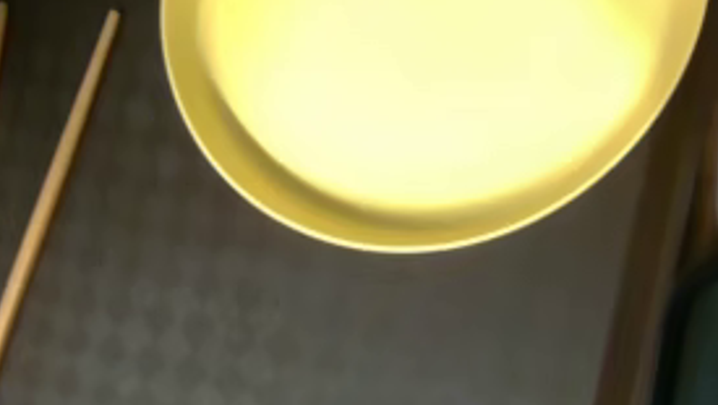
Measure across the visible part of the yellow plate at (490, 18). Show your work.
Actual size ≈ 18.4 cm
Edges: (163, 18), (701, 18)
Apparent size = 701 − 163 = 538 px
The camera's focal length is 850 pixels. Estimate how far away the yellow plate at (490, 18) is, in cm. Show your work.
Distance = focal length × actual size / apparent size = 850 × 18.4 / 538 = 29.1 cm
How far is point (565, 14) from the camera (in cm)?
28.4
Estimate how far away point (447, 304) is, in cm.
29.4
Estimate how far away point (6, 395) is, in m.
0.359
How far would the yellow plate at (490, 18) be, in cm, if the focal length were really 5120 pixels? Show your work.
Distance = focal length × actual size / apparent size = 5120 × 18.4 / 538 = 175.1 cm
